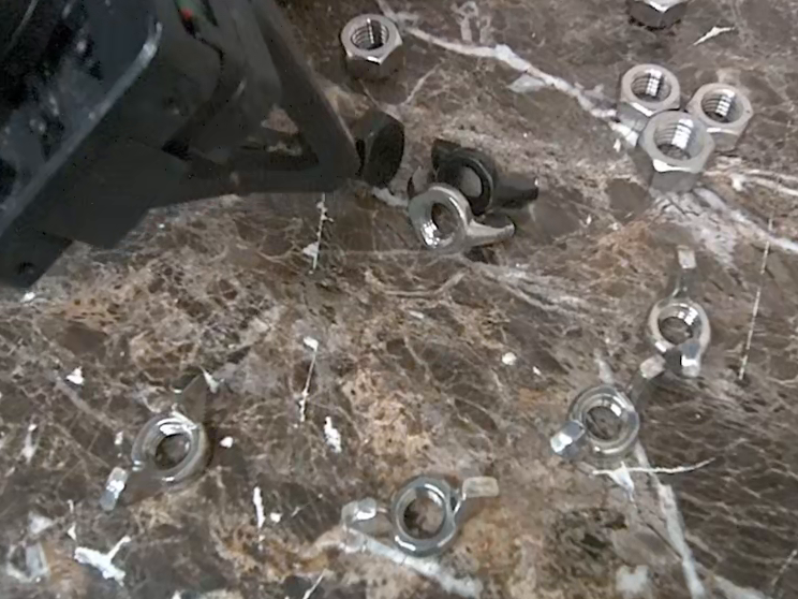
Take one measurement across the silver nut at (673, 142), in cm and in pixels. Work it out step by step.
Actual span: about 2.6 cm
Edge pixels: (673, 111), (673, 191)
Apparent span = 191 - 111 = 80 px
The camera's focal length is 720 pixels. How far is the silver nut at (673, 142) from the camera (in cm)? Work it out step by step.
Depth = focal length * actual span / apparent span = 720 * 2.6 / 80 = 23.4 cm
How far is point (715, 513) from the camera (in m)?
0.201
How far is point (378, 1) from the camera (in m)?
0.288
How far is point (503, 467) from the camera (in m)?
0.206
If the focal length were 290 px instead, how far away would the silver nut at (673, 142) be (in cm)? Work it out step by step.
Depth = focal length * actual span / apparent span = 290 * 2.6 / 80 = 9.4 cm
